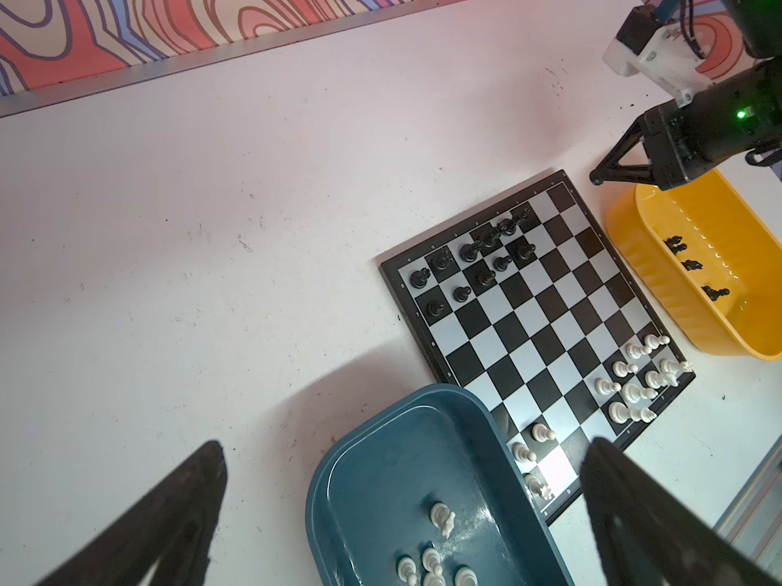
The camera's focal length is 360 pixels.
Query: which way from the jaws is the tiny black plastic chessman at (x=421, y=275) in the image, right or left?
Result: Right
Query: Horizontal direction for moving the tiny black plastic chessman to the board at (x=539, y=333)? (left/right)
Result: Right
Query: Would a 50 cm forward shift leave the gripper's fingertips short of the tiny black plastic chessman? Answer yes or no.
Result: No
